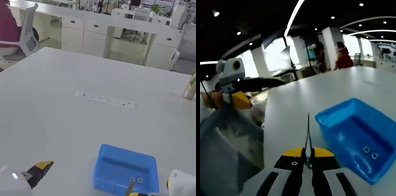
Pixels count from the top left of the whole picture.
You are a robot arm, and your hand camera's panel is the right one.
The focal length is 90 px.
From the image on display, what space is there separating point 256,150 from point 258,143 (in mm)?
29

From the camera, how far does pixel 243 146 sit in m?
0.172

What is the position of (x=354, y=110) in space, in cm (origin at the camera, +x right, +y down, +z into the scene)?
(14.9, 3.1, 19.4)

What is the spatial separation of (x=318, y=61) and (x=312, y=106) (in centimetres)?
213.9

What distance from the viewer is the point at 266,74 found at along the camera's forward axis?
12.931 feet

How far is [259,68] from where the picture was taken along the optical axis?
3782mm

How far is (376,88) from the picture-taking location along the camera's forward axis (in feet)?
0.972

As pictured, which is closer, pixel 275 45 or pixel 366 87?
pixel 366 87

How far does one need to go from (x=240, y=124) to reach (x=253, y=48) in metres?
4.498

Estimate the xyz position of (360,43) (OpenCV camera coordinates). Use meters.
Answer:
(3.708, -3.569, 3.502)

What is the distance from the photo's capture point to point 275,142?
20.7 centimetres

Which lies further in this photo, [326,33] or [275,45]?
[275,45]

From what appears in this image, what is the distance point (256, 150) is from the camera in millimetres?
195

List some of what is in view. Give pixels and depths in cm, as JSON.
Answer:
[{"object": "blue container", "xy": [362, 136], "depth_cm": 13.8}]

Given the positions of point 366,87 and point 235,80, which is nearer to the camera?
point 235,80

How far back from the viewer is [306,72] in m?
2.628

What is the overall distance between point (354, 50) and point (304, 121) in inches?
217.12

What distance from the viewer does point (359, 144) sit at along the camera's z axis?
0.410ft
